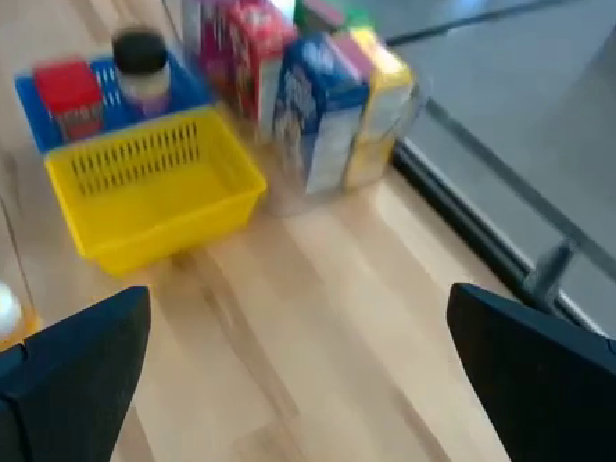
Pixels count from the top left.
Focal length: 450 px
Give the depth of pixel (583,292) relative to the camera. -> approx. 1.539 m
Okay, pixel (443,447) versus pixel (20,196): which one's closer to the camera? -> pixel (443,447)
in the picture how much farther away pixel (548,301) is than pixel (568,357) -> approx. 0.303 m
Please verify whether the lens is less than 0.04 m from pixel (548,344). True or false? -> false
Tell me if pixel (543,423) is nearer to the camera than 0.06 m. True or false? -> false
